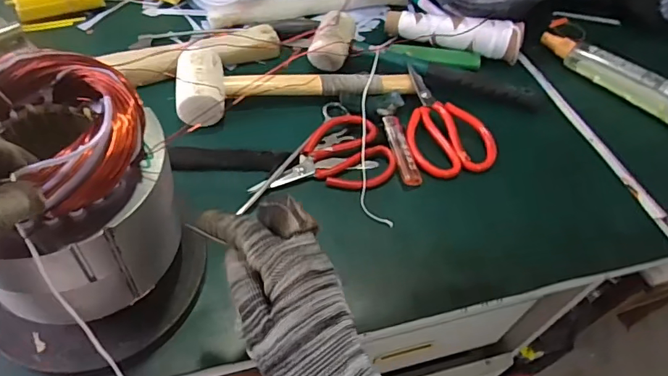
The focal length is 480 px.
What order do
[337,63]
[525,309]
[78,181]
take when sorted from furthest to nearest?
[525,309]
[337,63]
[78,181]

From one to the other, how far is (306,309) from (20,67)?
250 millimetres

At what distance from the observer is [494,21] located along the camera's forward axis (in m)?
0.63

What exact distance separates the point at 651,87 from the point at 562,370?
806mm

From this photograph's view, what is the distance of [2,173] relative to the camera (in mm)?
244

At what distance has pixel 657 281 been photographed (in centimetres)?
84.8

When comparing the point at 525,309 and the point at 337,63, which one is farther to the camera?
the point at 525,309

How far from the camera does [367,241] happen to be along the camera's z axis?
0.48 m

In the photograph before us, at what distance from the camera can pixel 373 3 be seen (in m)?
0.71

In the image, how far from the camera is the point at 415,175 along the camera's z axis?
509mm

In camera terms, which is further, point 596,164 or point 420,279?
point 596,164

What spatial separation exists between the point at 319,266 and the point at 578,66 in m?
0.54

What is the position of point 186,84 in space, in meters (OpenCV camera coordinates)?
(-0.165, -0.116, 0.516)

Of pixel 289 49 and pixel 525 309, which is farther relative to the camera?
pixel 525 309

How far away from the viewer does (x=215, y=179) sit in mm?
476

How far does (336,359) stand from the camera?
10.23 inches

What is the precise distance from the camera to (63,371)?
358 millimetres

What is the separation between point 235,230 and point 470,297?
0.848 feet

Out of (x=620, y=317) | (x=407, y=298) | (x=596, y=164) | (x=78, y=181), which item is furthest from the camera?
(x=620, y=317)

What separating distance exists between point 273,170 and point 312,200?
5.2cm

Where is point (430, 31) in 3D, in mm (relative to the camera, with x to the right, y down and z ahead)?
(122, -202, 626)

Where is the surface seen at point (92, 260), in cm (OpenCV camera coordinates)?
(-15.6, 4.7, 29.5)

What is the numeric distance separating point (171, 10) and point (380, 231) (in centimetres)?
44.8
